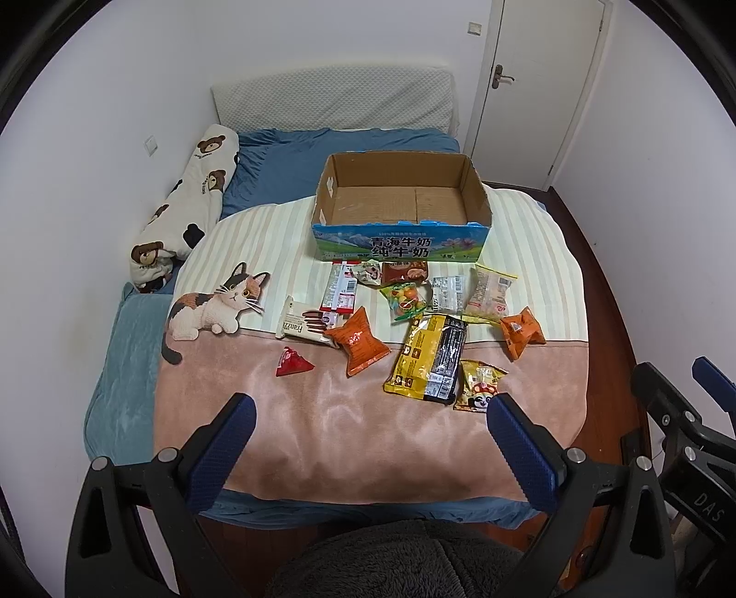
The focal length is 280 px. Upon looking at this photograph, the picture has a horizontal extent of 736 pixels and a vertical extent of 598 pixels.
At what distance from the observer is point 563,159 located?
5.215ft

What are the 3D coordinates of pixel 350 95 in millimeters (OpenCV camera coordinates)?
(-103, -1282, 1306)

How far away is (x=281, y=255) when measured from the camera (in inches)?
22.10

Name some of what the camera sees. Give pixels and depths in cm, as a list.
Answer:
- empty cardboard box (400, 201): 62.7 cm
- small red packet (292, 362): 46.4 cm
- yellow-black bag (430, 358): 45.0 cm
- bear-print pillow (185, 208): 97.9 cm

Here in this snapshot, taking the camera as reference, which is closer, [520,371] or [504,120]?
[520,371]

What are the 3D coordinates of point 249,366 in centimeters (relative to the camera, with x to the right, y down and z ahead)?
(-20.8, 9.5, 46.0)

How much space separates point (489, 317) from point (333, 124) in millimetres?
1598

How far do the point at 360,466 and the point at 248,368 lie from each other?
25.2 cm

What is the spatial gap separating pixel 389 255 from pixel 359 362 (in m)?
0.216

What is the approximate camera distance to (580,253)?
5.158ft

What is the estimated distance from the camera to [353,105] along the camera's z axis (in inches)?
53.69

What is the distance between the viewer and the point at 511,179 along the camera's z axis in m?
1.870

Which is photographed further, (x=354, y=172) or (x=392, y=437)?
(x=354, y=172)

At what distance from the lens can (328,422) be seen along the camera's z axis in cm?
42.4

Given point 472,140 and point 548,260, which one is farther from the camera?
point 472,140

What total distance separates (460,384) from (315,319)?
10.61 inches

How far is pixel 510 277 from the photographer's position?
0.491 metres

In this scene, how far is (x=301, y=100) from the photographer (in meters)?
1.311
